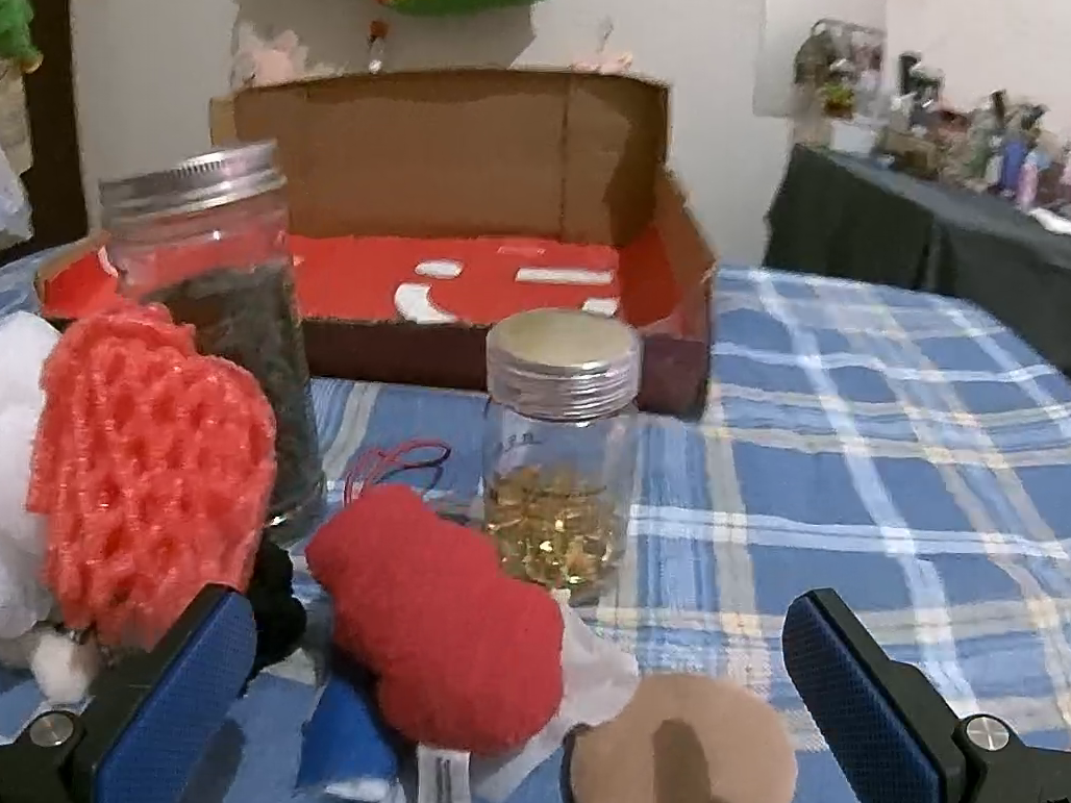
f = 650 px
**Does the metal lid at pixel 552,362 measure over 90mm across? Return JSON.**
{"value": false}

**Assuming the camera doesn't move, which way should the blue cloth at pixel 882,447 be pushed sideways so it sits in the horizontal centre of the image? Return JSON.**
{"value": "left"}

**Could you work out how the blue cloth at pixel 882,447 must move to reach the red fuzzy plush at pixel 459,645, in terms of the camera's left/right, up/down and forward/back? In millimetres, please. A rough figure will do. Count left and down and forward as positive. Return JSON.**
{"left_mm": 178, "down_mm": 30, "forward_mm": -135}

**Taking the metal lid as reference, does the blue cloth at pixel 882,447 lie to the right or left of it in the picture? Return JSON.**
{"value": "right"}

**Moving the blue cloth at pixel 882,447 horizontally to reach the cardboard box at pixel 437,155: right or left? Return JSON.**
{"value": "left"}

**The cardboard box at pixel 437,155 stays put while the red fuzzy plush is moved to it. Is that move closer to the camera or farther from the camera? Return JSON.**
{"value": "farther"}

